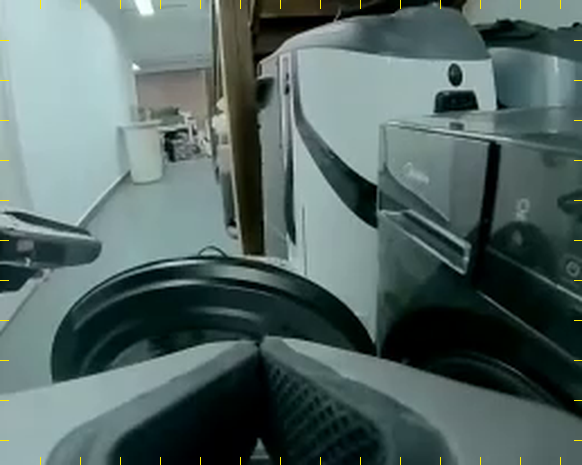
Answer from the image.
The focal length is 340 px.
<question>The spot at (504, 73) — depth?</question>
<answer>99.9cm</answer>
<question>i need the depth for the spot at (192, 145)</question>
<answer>401.1cm</answer>
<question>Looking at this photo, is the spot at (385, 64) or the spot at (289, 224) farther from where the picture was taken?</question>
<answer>the spot at (289, 224)</answer>
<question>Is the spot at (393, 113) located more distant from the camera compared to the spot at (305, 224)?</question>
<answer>nope</answer>
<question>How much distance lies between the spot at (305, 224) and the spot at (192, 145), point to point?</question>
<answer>349.1cm</answer>
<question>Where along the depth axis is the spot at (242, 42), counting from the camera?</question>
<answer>148.5cm</answer>
